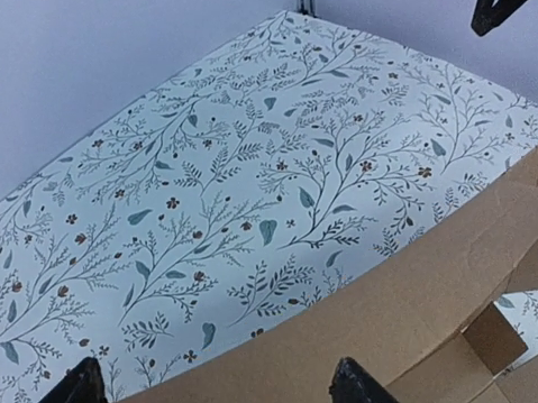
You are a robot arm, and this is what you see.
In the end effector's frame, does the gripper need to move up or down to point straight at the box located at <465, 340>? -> down
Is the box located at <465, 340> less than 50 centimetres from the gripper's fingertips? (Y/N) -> Y
